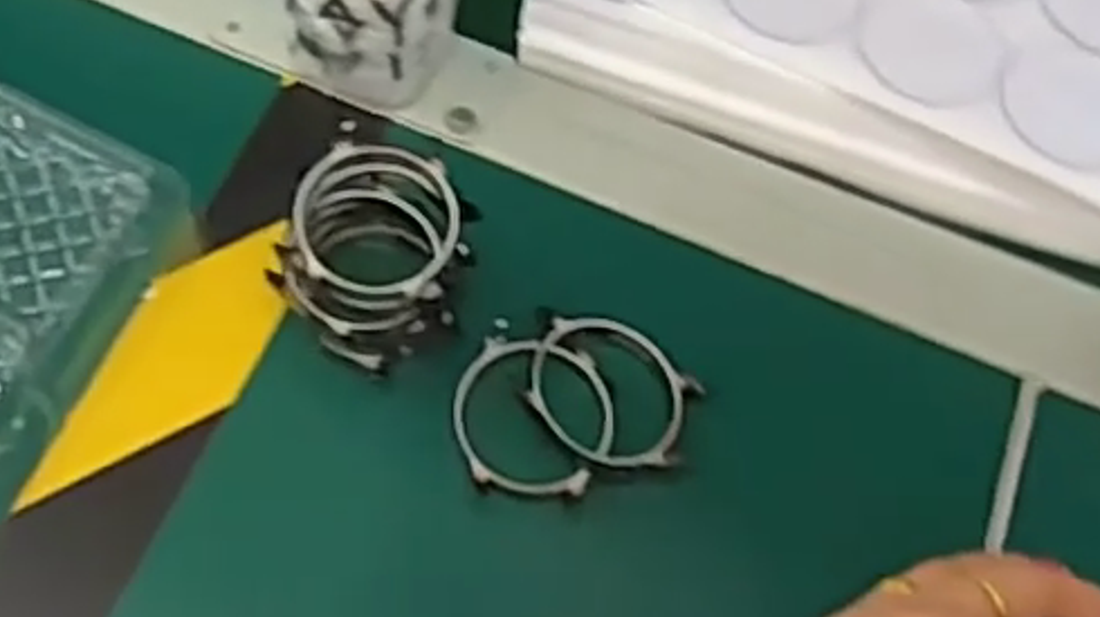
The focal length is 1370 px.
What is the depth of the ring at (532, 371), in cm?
38.6
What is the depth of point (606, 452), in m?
0.383
